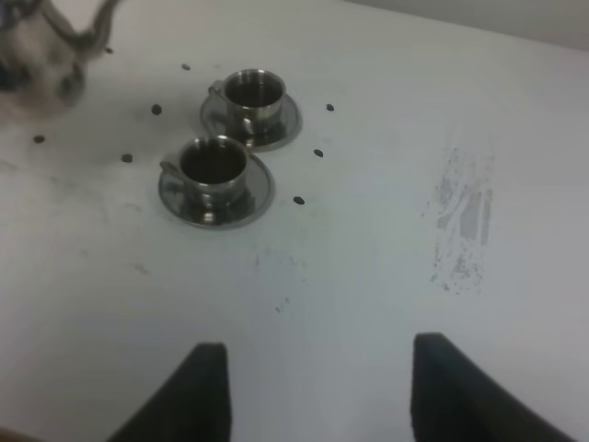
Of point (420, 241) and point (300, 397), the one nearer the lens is point (300, 397).
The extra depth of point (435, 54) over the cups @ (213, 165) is 17.5cm.
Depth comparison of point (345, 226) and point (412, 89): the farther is point (412, 89).
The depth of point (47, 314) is 39.0cm.
